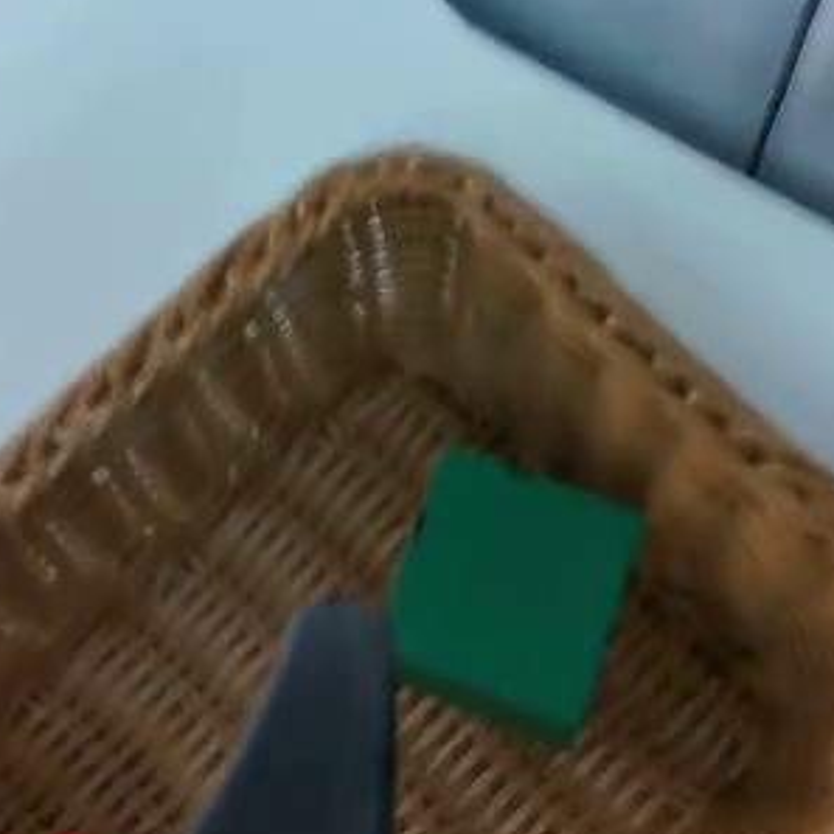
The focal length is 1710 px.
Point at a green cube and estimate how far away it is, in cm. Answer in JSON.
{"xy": [518, 591], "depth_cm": 37.7}
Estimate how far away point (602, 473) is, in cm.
42.3
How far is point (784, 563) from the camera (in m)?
0.39
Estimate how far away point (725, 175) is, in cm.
47.4
